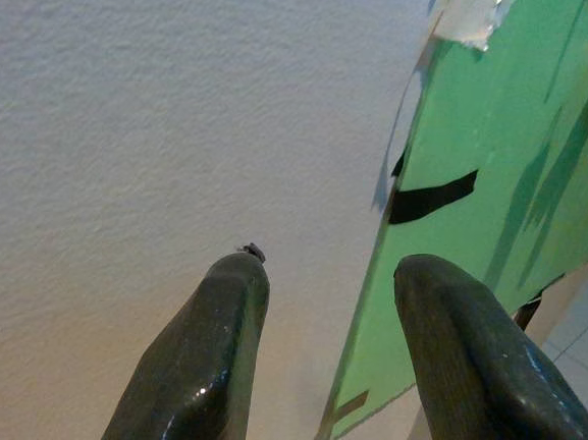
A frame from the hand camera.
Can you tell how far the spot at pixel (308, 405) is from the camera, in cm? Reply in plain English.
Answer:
Looking through the camera, the spot at pixel (308, 405) is about 26.1 cm away.
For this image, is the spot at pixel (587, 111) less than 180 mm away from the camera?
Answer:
no
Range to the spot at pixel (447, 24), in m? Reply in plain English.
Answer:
The distance between the lens and the spot at pixel (447, 24) is 0.160 m.
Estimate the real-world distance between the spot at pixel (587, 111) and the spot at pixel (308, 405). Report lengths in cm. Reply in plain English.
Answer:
Straight-line distance, the spot at pixel (587, 111) to the spot at pixel (308, 405): 27.6 cm.
